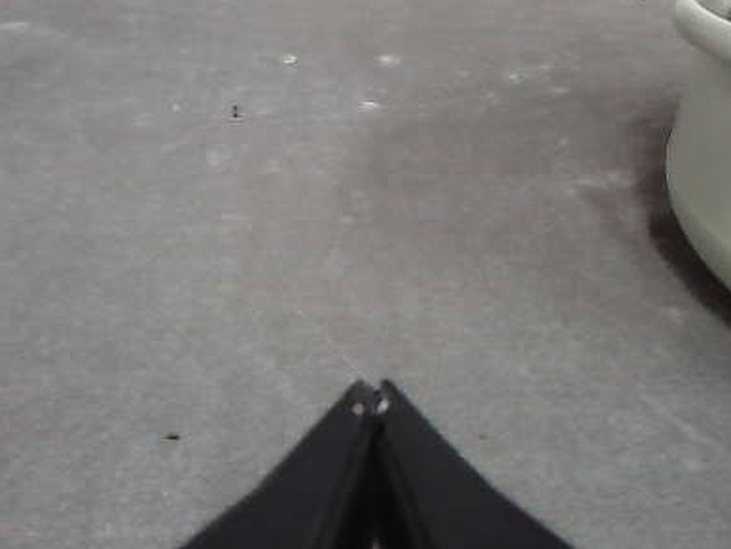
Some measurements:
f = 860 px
Estimate depth: the table at (36, 195).
A: 78.0 cm
B: 40.1 cm
B
Depth to point (205, 88), please.
A: 127.3 cm
B: 50.7 cm
C: 80.4 cm
B
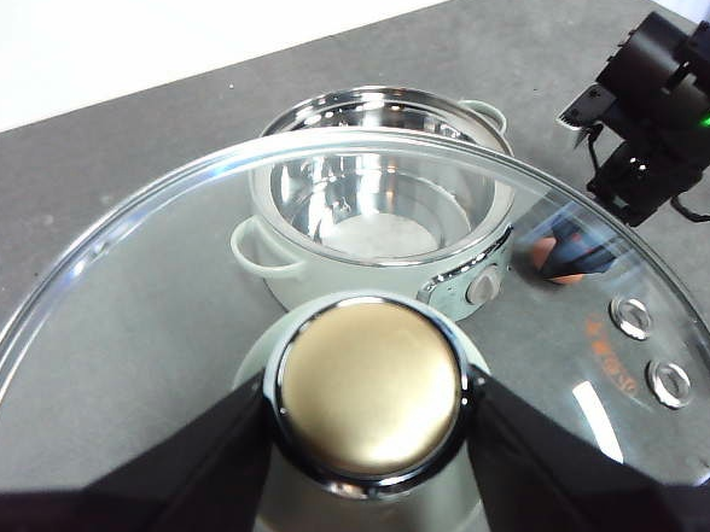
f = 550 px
Estimate depth: point (92, 89).
A: 76.2 cm
B: 18.5 cm
C: 154.7 cm
D: 37.5 cm
A
Depth to point (646, 212), please.
A: 72.8 cm
B: 25.9 cm
C: 43.4 cm
C
